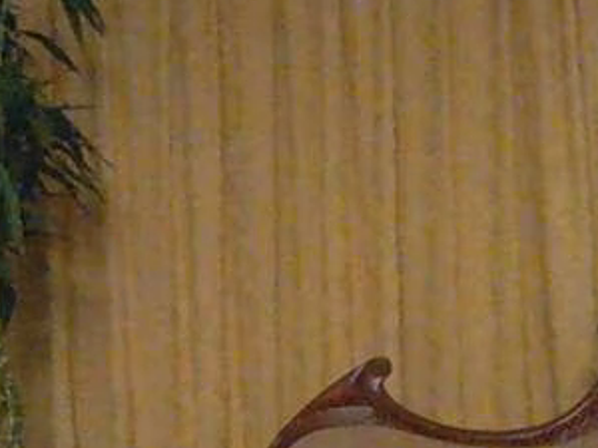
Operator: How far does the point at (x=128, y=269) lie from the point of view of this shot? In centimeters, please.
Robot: I'd say 248.6 centimeters.
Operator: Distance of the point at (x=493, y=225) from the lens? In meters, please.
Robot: Estimated at 2.395 meters.
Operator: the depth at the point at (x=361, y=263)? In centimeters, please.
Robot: Depth: 242.1 centimeters.
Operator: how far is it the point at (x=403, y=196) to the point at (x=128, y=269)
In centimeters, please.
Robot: Roughly 89.1 centimeters.
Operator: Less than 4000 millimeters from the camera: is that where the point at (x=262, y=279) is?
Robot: Yes.
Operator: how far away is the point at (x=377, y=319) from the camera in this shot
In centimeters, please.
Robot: Depth: 240.4 centimeters.
